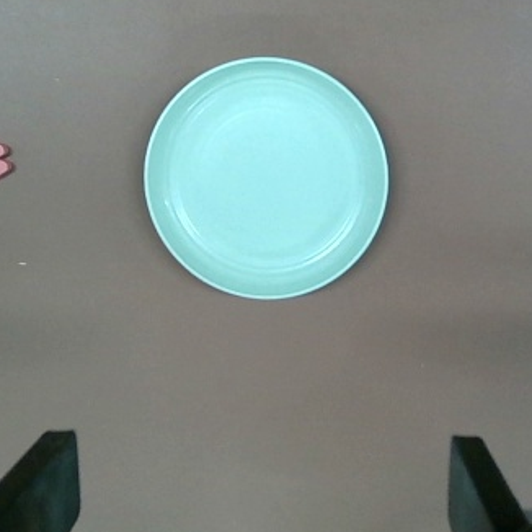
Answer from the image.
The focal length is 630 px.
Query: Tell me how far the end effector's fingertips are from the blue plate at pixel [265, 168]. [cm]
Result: ~38.3 centimetres
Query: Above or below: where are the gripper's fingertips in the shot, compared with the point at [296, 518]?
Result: above
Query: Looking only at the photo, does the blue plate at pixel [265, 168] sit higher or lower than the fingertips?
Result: higher
